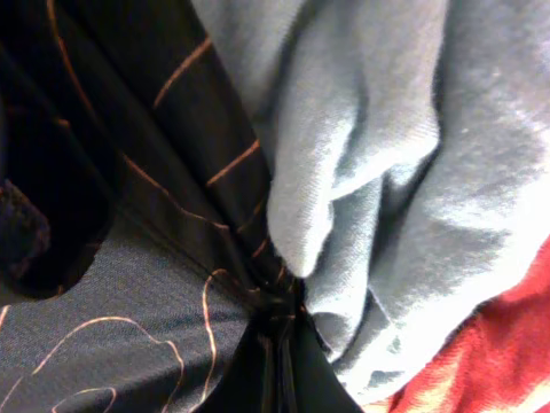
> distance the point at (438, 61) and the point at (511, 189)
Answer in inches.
around 1.1 inches
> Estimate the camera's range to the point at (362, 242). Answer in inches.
around 3.2 inches
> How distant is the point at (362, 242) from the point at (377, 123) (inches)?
around 1.1 inches
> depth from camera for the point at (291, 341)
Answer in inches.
around 3.0 inches
